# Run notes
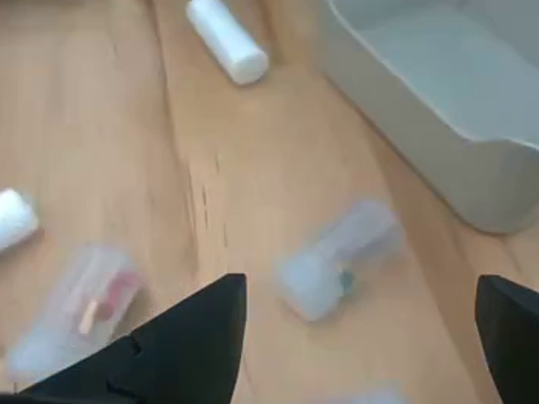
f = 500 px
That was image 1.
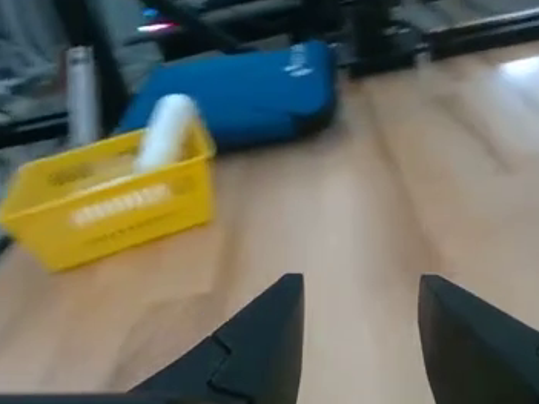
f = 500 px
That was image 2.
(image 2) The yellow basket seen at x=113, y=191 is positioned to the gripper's left.
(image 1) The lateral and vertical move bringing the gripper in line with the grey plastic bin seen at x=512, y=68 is 12 cm right and 3 cm up.
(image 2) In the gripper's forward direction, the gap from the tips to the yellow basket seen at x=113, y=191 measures 23 cm.
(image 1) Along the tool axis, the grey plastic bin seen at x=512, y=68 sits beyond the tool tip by 26 cm.
